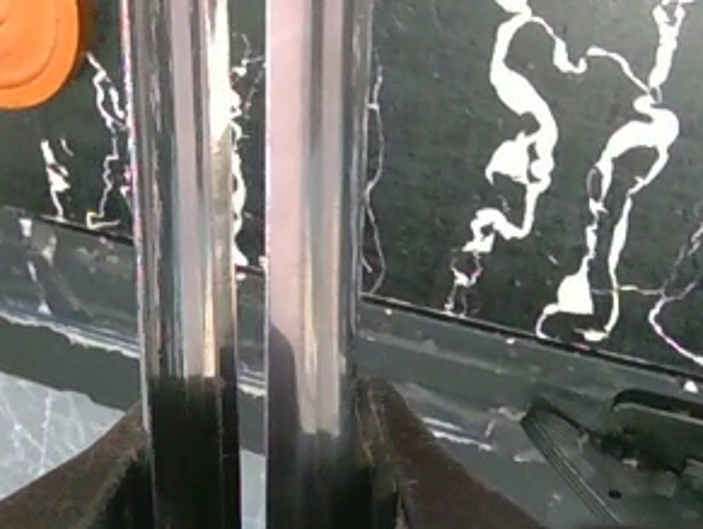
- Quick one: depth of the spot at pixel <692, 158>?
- Roughly 32.4 centimeters.
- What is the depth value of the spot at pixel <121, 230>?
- Roughly 44.6 centimeters.
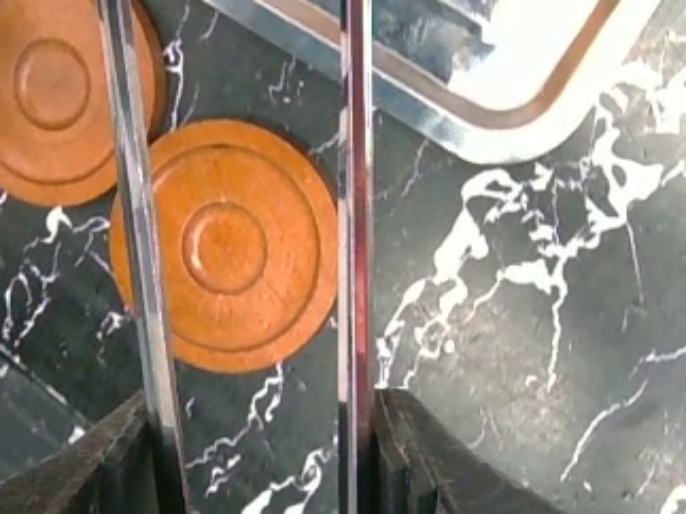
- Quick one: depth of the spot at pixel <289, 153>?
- Roughly 34.6 centimeters.
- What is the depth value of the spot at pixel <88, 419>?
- Roughly 40.2 centimeters.
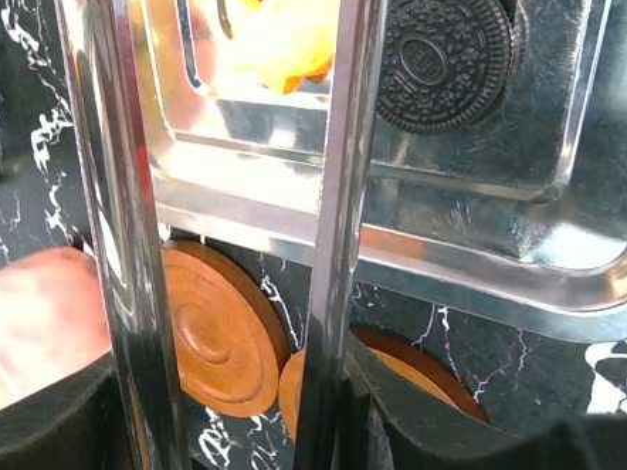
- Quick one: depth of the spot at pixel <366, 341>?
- Roughly 23.9 centimeters.
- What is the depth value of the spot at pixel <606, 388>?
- Roughly 19.7 centimeters.
